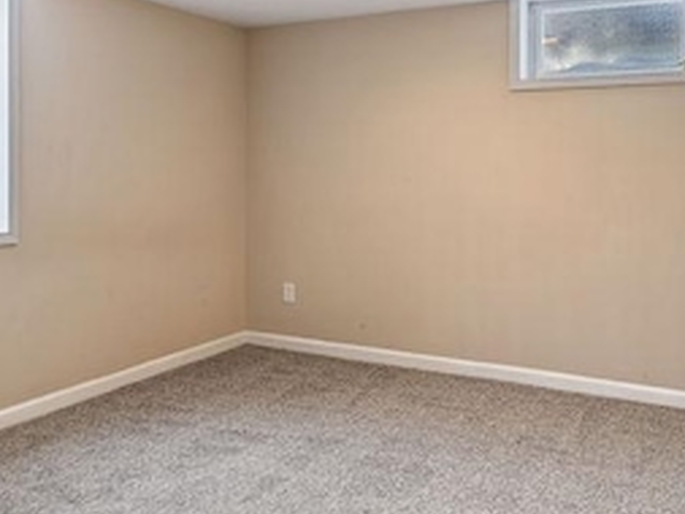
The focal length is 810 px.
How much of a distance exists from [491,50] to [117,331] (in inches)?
98.9

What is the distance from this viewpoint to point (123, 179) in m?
4.17

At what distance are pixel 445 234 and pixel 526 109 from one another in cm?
81

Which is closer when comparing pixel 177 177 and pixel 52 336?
pixel 52 336

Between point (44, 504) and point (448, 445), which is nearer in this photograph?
point (44, 504)

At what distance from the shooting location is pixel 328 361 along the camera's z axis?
195 inches

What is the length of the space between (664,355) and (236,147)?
2.66 meters

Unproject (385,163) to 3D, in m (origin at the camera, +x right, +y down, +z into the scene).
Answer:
(0.23, -0.56, 4.78)

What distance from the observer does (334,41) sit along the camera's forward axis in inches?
191

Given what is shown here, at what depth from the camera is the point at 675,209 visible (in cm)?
417

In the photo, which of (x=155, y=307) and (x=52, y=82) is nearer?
(x=52, y=82)

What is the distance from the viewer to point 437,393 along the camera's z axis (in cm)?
433

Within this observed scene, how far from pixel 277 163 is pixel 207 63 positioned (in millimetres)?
786

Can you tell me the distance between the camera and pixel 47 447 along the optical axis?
3307 mm

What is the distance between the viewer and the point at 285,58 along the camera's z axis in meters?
5.00

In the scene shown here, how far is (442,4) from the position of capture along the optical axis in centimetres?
448

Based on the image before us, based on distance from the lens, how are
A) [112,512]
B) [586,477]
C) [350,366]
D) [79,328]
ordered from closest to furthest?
[112,512] < [586,477] < [79,328] < [350,366]

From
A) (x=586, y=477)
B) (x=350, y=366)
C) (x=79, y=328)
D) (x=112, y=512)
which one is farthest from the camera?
(x=350, y=366)

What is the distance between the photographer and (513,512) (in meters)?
2.92

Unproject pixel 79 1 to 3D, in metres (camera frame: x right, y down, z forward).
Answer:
(-1.31, -1.27, 3.79)

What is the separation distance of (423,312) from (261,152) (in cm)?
143

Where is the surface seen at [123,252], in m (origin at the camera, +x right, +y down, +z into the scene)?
(-1.18, -0.03, 4.21)

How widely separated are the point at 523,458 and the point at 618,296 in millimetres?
1256
